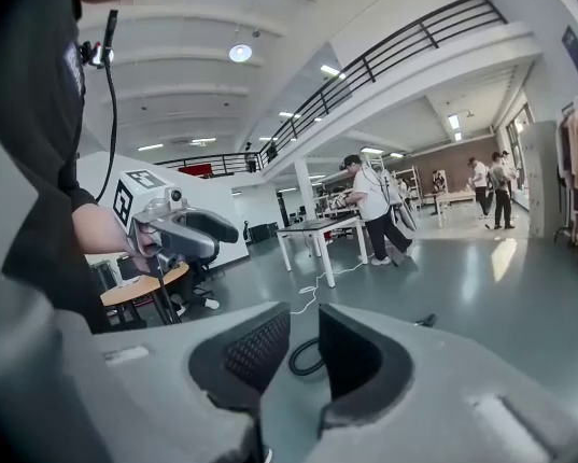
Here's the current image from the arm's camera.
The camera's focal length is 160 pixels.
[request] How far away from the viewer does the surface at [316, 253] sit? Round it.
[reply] 3.2 m
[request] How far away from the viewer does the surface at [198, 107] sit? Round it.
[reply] 4.6 m
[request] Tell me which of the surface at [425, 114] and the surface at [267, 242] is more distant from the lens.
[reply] the surface at [267, 242]
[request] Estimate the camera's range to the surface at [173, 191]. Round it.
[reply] 0.2 m
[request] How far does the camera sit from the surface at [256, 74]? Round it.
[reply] 4.0 m
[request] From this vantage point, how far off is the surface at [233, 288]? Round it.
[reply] 2.5 m
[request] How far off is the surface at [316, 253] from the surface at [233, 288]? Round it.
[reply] 1.6 m
